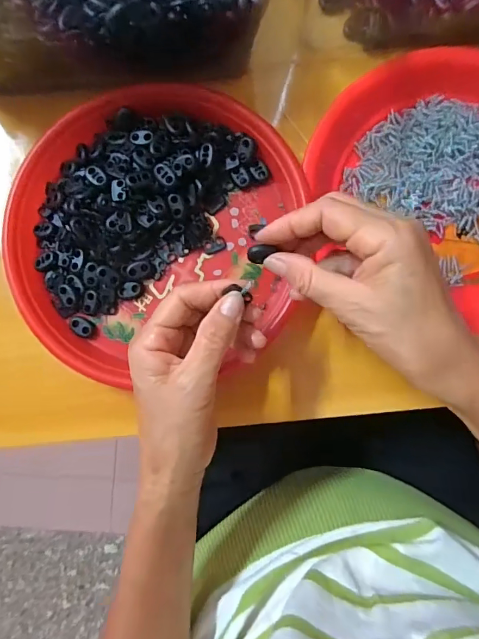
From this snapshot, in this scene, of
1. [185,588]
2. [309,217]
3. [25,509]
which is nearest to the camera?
[309,217]

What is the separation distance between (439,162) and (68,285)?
31.7cm

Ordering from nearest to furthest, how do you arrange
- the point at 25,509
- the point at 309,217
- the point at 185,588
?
1. the point at 309,217
2. the point at 185,588
3. the point at 25,509

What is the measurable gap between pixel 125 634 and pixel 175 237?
27.7 cm

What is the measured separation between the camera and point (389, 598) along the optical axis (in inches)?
11.70

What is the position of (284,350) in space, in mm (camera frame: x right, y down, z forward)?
(35, 24, 352)

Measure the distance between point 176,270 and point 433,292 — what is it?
0.647 feet

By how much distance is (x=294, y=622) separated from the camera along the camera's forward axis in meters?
0.270

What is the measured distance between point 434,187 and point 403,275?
16.5 cm

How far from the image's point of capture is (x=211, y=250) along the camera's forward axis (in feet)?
1.154

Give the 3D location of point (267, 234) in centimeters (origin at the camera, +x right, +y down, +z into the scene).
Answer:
(1.7, -5.2, 26.1)

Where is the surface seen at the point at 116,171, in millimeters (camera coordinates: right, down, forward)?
(-97, -117, 325)

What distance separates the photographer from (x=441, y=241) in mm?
352

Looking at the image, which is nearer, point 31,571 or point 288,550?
point 288,550

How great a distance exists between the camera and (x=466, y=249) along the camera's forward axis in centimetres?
35.3

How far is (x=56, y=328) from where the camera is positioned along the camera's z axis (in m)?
0.337

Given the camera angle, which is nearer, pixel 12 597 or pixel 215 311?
pixel 215 311

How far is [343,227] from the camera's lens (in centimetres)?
23.6

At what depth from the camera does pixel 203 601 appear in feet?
1.173

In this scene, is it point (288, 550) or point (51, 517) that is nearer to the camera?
point (288, 550)

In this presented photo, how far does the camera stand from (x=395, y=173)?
0.351m

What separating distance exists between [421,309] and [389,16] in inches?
10.63

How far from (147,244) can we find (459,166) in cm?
25.9
